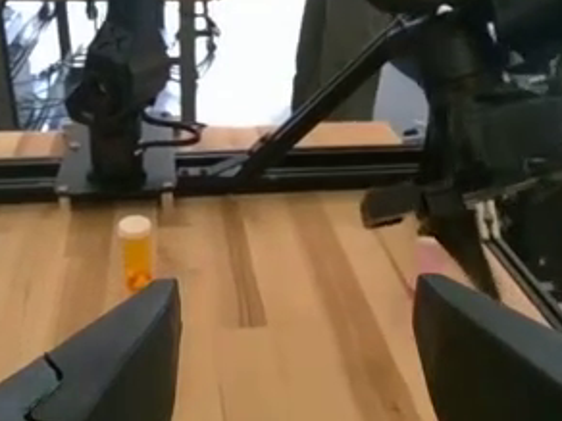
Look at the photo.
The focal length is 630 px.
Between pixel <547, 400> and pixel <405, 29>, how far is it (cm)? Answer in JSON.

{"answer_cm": 41.9}

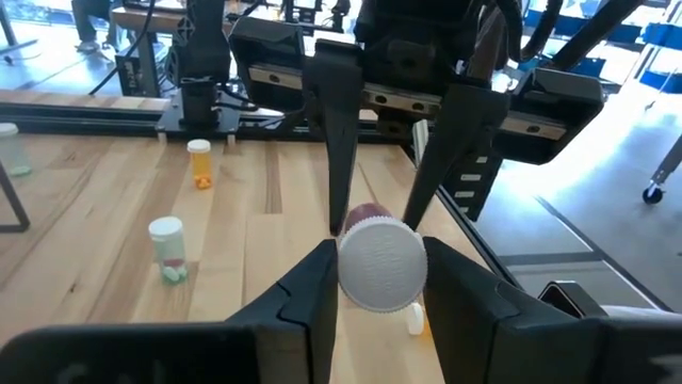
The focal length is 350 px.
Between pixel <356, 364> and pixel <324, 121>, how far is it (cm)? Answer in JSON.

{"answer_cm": 20.7}

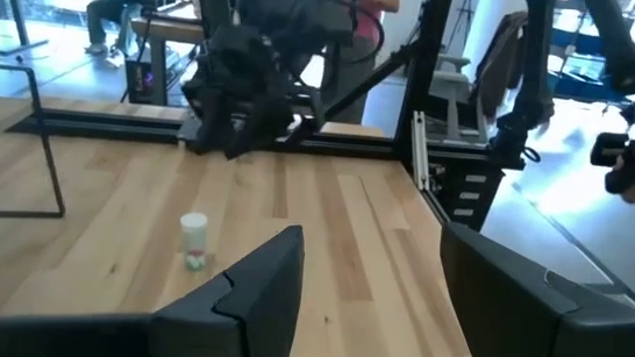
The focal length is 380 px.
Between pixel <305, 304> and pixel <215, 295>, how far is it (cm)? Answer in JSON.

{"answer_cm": 35.3}

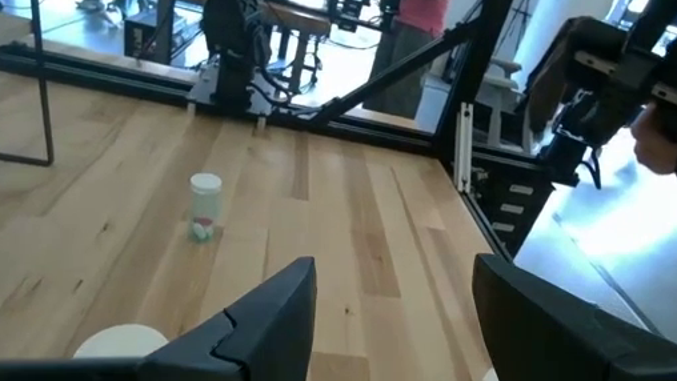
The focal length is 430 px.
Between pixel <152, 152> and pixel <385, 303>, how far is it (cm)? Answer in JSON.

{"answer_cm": 34.0}

